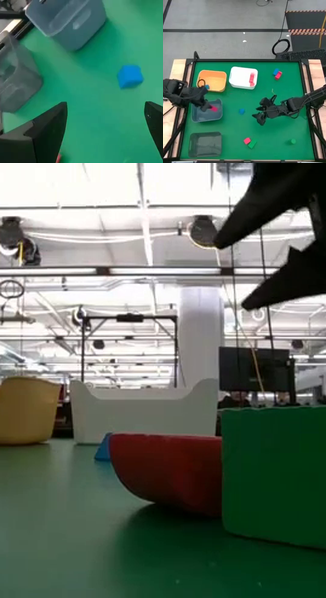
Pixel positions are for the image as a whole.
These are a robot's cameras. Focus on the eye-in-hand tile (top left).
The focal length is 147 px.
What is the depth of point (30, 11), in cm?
37.7
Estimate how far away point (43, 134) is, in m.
0.066
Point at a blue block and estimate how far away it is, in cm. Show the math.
Location: (130, 76)
Opposite edges: (118, 78), (142, 74)
Size in the image = sqrt((142 - 118)^2 + (78 - 74)^2) = 24 px
Real size ≈ 4.0 cm
Depth = focal length * real size / size in the image = 147 * 4.0 / 24 = 24.5 cm
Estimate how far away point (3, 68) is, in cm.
45.2
